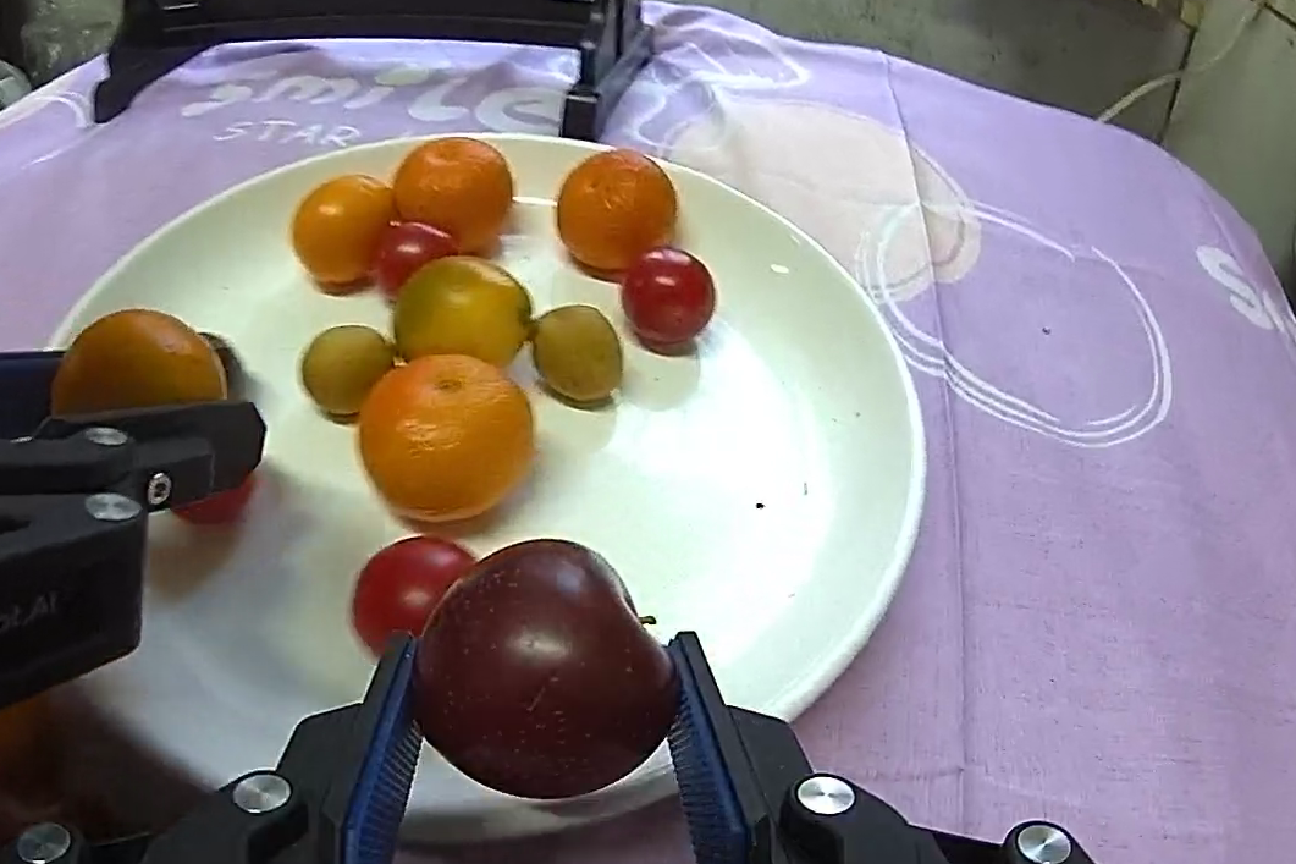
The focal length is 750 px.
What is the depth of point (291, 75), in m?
0.414
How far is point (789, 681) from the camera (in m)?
0.137
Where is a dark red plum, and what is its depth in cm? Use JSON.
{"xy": [546, 670], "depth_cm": 9.6}
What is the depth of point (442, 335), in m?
0.201
